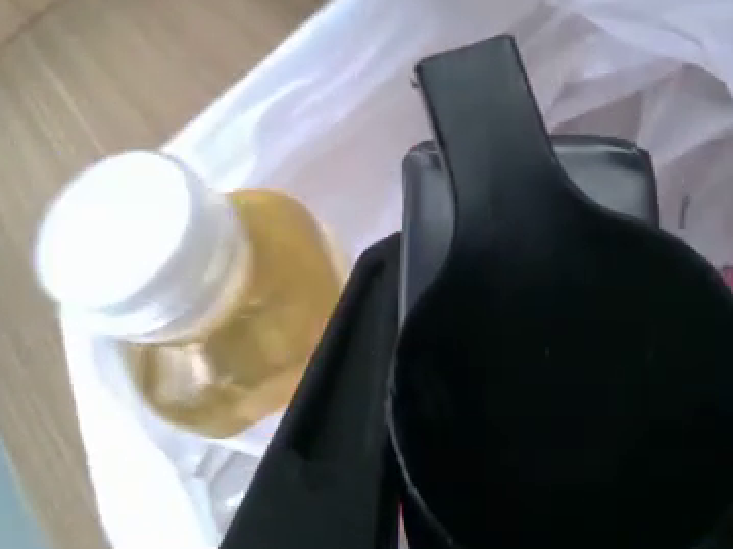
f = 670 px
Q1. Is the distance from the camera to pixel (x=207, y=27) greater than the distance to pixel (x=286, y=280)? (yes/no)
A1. yes

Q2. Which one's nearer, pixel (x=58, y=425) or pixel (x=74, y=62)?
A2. pixel (x=58, y=425)

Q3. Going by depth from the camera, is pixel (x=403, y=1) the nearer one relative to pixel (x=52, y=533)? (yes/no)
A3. yes

